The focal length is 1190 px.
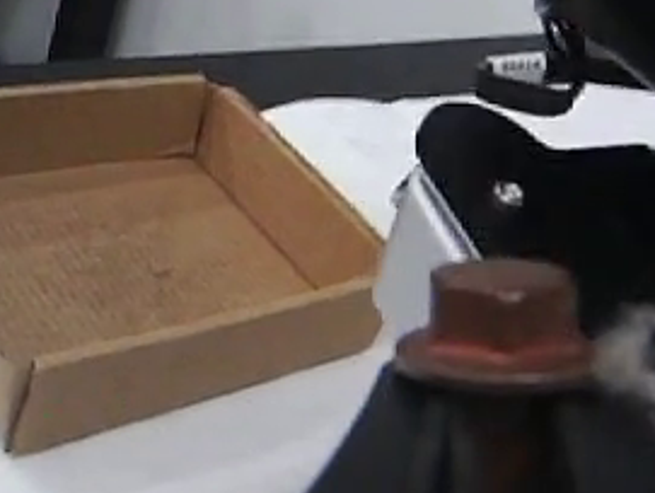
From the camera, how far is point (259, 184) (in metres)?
0.54

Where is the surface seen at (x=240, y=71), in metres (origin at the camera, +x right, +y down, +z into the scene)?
(-0.048, -0.097, 0.664)

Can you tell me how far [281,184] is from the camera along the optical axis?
0.53 metres

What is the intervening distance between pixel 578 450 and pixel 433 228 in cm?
7.7

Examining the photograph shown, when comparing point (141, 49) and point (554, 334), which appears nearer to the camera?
point (554, 334)

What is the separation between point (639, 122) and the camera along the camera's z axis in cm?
74.8

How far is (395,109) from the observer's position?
26.39 inches

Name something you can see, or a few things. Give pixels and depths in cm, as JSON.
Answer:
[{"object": "cardboard box", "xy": [109, 242], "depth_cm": 50.4}]

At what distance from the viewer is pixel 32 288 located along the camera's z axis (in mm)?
469

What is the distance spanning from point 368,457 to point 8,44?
1.78 meters

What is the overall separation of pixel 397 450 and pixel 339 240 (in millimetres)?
405

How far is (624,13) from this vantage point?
0.20 m

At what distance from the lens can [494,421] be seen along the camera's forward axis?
0.10m

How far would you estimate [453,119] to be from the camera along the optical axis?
185 millimetres

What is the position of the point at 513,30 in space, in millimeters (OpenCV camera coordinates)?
(173, -202, 1094)

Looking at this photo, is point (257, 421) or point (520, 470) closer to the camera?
point (520, 470)

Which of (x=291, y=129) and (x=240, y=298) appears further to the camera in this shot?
(x=291, y=129)

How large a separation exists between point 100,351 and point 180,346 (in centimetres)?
3.0
